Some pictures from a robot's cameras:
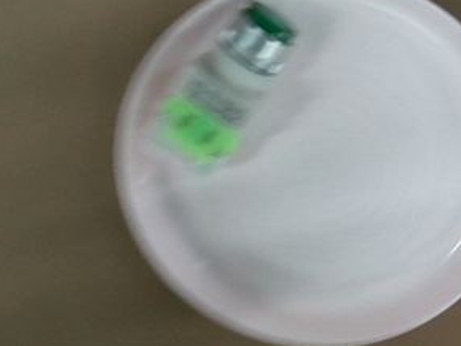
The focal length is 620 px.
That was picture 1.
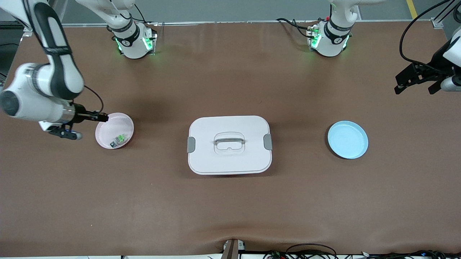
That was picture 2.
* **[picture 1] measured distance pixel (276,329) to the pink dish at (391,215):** 8.7cm
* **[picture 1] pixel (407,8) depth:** 25.3cm
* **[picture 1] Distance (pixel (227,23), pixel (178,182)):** 8.4cm
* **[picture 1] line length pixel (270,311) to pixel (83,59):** 15.6cm
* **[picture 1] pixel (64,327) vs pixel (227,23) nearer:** pixel (227,23)
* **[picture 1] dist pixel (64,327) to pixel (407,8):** 25.7cm
